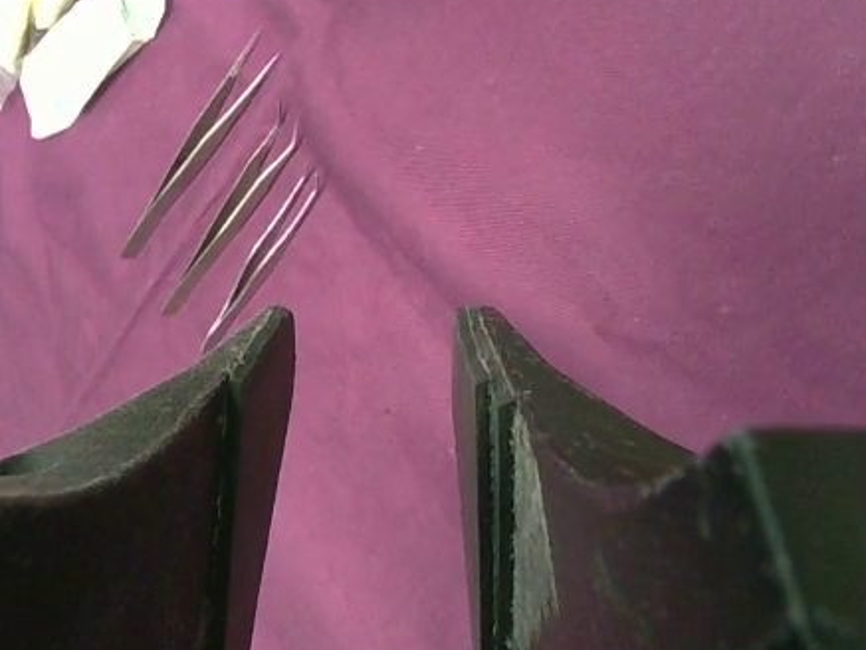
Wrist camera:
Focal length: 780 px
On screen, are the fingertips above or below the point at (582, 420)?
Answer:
Above.
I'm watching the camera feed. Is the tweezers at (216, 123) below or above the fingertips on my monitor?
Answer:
Above.
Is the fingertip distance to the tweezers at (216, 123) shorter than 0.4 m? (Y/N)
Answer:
Y.
